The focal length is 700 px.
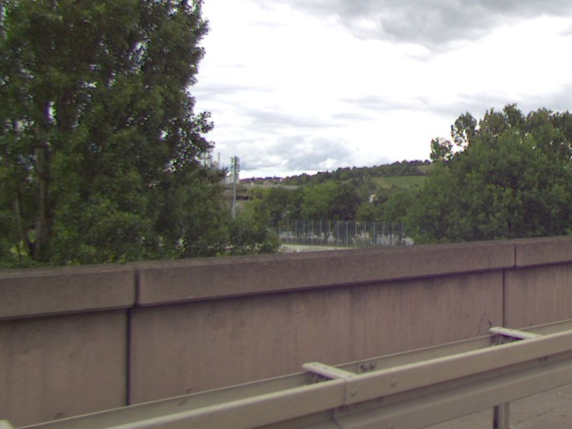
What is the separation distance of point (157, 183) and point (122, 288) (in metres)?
2.33

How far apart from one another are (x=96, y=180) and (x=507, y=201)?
1155 inches

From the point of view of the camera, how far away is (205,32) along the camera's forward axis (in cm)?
1770

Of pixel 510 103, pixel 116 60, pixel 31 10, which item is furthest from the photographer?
pixel 510 103

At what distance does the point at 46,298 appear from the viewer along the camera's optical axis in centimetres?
1346

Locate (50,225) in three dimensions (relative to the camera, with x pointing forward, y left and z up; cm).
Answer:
(1363, 414, -18)

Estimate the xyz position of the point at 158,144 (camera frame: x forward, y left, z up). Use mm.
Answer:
(14767, 2497, 1386)

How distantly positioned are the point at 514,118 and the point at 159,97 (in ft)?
131

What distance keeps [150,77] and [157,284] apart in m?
4.31

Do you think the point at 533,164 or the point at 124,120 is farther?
the point at 533,164

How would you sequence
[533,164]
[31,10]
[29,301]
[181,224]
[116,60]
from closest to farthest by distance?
[31,10]
[29,301]
[116,60]
[181,224]
[533,164]

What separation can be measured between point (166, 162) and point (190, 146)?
1.44 metres

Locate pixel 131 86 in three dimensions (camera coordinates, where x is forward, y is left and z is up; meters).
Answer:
(14.42, 2.96, 2.44)

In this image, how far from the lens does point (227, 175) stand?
57.5 feet

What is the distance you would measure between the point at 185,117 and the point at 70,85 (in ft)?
12.7

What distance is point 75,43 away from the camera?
46.7 feet

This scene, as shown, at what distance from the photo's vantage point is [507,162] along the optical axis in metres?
40.2

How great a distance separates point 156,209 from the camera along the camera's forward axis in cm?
1514

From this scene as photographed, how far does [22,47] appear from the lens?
45.6 feet

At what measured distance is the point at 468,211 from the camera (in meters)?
42.2

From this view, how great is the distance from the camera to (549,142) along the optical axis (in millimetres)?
45535

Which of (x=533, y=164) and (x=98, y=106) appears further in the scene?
(x=533, y=164)

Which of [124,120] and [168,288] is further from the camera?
[168,288]
